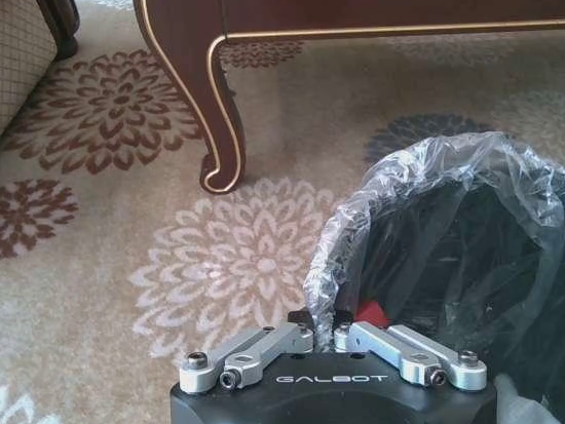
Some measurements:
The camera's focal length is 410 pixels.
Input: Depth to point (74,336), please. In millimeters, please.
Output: 628 mm
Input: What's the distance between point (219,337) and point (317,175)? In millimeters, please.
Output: 409 mm
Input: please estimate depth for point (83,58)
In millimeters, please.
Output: 1275 mm
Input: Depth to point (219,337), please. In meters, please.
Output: 0.616 m
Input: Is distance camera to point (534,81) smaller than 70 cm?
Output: No
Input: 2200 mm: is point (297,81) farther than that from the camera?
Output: No
